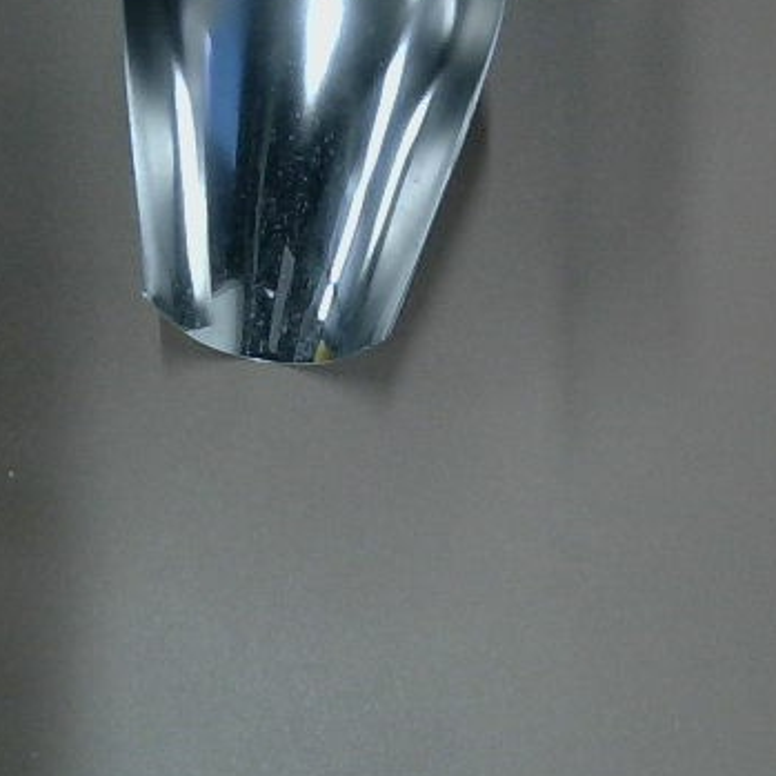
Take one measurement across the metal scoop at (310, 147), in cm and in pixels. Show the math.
Physical size ~ 9.0 cm
Endpoints: (132, 147), (463, 147)
Size in pixels = 463 - 132 = 331 px
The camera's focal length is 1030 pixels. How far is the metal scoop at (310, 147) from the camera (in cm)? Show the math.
Distance = focal length * physical size / size in pixels = 1030 * 9.0 / 331 = 28.0 cm
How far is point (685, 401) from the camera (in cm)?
31.5
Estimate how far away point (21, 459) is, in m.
0.309
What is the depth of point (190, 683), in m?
0.319
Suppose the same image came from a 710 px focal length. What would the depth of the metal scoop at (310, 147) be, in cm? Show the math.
Distance = focal length * physical size / size in pixels = 710 * 9.0 / 331 = 19.3 cm
